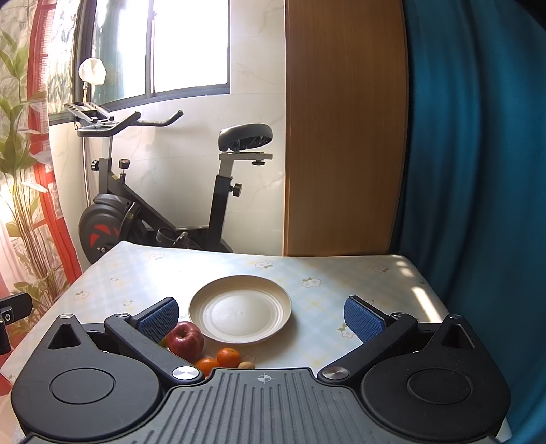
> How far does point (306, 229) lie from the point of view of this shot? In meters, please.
0.682 meters.
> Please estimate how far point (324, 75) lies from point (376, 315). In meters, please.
0.580 meters.
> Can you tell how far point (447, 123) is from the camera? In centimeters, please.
42.7 centimeters.
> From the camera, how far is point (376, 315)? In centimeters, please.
9.7 centimeters.
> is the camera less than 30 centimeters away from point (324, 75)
No.
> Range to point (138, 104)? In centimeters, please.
111.7 centimeters.
